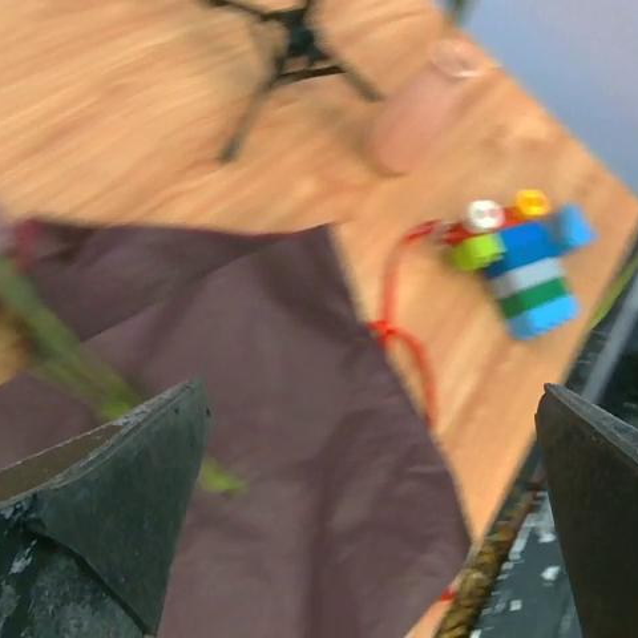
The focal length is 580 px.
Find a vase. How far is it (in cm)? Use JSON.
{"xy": [415, 118], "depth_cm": 48.8}
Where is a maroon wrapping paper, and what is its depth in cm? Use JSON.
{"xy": [322, 557], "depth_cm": 37.5}
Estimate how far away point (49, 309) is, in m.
0.36
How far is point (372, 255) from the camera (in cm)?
50.4
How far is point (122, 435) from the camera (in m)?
0.10
